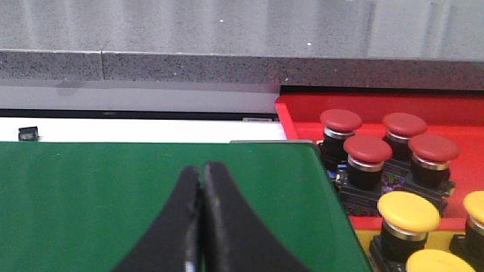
1. Please tell me whether the red button at (366, 149) or the red tray at (452, 116) is farther from the camera.
red tray
